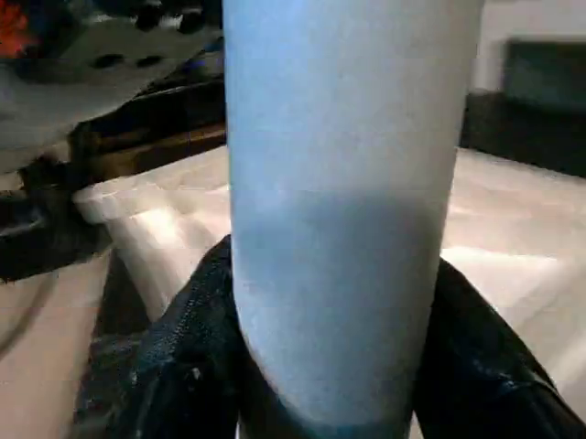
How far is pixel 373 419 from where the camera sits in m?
0.075

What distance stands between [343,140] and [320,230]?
16mm

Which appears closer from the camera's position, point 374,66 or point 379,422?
point 374,66

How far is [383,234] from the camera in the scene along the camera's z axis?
6.3 cm

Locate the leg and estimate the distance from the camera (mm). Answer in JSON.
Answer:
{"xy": [348, 182], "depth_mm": 60}

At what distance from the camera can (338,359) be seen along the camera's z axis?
0.071 meters

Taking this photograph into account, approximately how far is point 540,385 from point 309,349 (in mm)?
40

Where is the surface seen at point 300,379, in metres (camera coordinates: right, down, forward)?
(0.002, 0.032, 0.073)

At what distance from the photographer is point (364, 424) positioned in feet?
0.244

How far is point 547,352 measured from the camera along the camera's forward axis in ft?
0.717

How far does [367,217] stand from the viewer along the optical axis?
62mm

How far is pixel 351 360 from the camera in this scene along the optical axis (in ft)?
0.232

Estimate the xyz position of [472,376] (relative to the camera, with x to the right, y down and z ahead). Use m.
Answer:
(0.035, 0.030, 0.069)

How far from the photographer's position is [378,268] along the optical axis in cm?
6.4

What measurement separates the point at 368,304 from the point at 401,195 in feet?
0.068
